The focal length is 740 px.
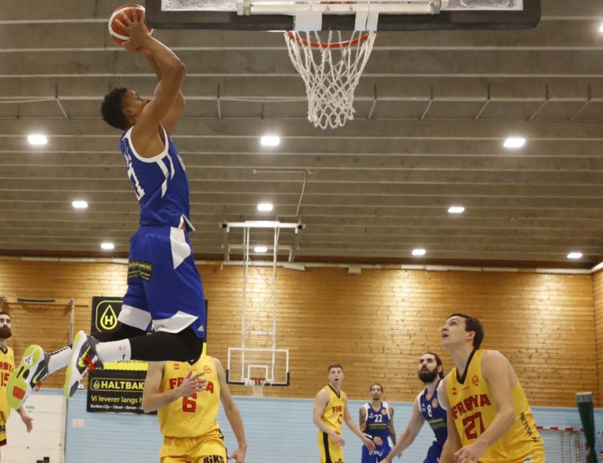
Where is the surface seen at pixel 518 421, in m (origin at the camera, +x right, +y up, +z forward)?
(1.30, -1.14, 4.45)

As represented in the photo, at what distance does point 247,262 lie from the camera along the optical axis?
23.1 m

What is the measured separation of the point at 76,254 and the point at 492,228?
515 inches

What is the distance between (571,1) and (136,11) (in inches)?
349

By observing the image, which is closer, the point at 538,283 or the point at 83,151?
the point at 83,151

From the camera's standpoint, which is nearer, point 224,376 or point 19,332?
point 224,376

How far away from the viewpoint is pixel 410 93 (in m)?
13.9

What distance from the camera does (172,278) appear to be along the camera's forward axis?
4.18m

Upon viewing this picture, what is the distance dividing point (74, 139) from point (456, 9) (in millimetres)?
11852

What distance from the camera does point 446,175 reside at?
57.9ft

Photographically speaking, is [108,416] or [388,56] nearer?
[388,56]

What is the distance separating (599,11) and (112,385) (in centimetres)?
1724

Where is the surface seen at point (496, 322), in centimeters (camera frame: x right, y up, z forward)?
(619, -291, 2367)

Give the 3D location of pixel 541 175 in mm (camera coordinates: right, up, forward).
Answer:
(5584, 1290, 17588)

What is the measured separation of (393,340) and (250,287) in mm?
4837

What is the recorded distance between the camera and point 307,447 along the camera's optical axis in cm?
2265

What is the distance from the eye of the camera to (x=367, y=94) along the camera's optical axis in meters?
13.9

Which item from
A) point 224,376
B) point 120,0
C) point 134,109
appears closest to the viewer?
point 134,109

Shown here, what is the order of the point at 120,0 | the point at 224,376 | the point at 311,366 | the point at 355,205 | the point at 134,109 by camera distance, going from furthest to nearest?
1. the point at 311,366
2. the point at 355,205
3. the point at 120,0
4. the point at 224,376
5. the point at 134,109

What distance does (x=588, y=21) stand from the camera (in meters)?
11.9

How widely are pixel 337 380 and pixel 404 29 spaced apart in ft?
17.3

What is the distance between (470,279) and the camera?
24.1 metres

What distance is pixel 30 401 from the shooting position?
2285 cm
